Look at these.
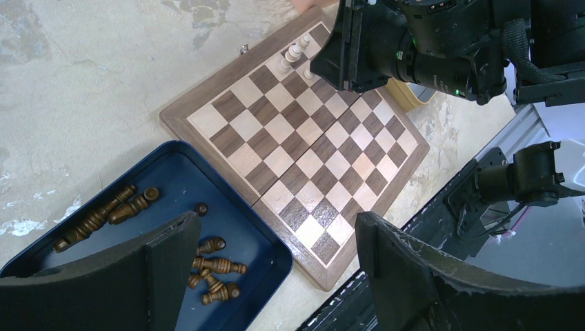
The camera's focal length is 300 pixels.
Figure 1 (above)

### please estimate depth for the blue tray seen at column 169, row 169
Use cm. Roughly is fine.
The range from the camera to the blue tray seen at column 169, row 169 is 33 cm.

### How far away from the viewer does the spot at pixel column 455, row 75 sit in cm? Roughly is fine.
From the viewpoint of this photo, the spot at pixel column 455, row 75 is 23 cm away.

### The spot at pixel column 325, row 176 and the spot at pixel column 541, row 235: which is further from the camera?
Given the spot at pixel column 325, row 176 and the spot at pixel column 541, row 235, the farther one from the lens is the spot at pixel column 541, row 235.

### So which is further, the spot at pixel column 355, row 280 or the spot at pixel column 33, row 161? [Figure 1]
Of the spot at pixel column 355, row 280 and the spot at pixel column 33, row 161, the one sitting further away is the spot at pixel column 355, row 280.

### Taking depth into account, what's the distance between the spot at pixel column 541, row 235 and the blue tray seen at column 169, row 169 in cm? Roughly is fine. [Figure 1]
From the spot at pixel column 541, row 235 to the blue tray seen at column 169, row 169 it is 70 cm.

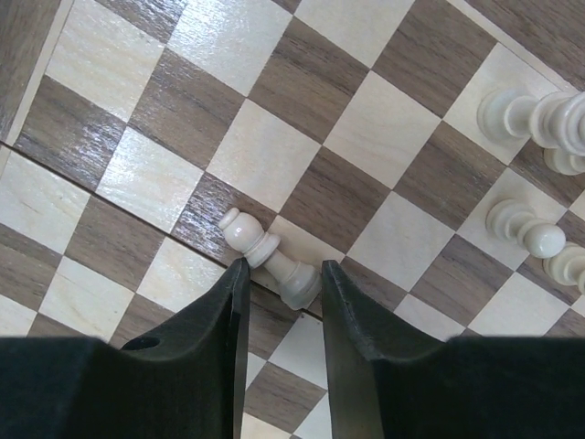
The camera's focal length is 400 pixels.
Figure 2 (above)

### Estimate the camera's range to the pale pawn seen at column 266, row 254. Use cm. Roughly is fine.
From the lens, the pale pawn seen at column 266, row 254 is about 14 cm away.

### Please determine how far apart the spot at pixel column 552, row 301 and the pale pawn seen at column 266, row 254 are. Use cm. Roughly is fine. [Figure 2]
Measured in 3D, the distance from the spot at pixel column 552, row 301 to the pale pawn seen at column 266, row 254 is 12 cm.

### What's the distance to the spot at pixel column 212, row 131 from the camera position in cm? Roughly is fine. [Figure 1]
Relative to the camera, the spot at pixel column 212, row 131 sits at a depth of 34 cm.

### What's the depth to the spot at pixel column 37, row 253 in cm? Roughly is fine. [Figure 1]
The distance from the camera to the spot at pixel column 37, row 253 is 26 cm.

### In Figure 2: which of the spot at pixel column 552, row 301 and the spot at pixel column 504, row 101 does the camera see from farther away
Between the spot at pixel column 552, row 301 and the spot at pixel column 504, row 101, the object deeper in the scene is the spot at pixel column 552, row 301.

